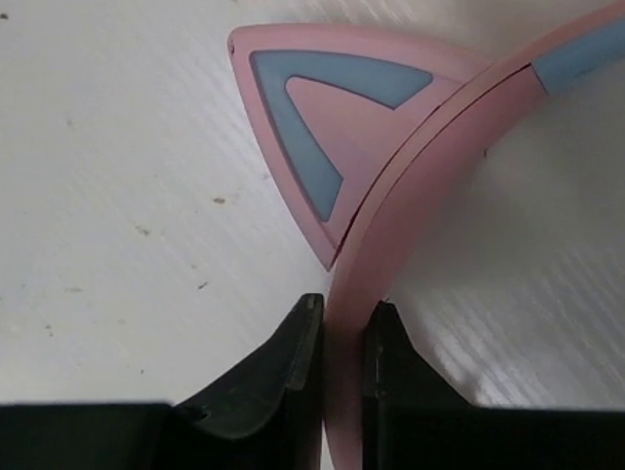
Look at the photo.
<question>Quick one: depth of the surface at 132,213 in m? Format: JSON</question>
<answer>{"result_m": 0.170}</answer>
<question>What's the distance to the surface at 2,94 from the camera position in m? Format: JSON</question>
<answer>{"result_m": 0.168}</answer>
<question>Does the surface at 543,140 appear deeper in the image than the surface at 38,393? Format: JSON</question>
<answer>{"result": false}</answer>
